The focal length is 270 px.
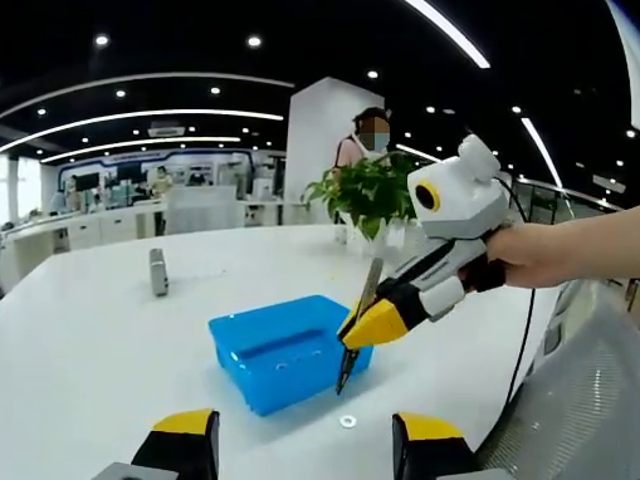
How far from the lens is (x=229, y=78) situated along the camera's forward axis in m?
3.300

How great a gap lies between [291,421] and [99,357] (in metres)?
0.268

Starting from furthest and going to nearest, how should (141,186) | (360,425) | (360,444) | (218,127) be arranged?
(218,127), (141,186), (360,425), (360,444)

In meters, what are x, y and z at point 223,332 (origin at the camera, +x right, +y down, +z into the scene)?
(-0.111, 0.103, 0.275)

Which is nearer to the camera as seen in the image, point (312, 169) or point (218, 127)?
point (312, 169)

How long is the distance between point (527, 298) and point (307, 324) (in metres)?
0.648

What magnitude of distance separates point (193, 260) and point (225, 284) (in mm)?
209

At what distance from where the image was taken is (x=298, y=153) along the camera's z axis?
11.716ft

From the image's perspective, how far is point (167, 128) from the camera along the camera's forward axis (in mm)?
4332

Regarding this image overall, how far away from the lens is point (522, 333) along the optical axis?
1.252 feet

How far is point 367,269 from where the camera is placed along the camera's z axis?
0.693 metres

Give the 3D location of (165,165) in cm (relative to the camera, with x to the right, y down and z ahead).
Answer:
(-299.9, -160.9, 448.4)

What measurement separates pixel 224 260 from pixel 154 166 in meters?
5.022

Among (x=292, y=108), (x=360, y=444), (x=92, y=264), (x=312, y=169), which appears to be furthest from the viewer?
(x=292, y=108)

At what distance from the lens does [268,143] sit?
5.114m

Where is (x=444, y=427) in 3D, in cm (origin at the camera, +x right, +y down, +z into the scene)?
(4.8, 6.7, 7.2)

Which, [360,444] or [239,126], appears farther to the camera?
[239,126]

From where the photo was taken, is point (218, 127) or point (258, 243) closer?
point (258, 243)

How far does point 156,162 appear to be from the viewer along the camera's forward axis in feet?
14.450

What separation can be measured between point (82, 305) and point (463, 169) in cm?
62.1

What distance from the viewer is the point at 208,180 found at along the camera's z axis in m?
4.836

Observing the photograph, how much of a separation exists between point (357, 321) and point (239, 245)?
0.721 meters

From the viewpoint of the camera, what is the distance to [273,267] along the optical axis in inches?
25.75
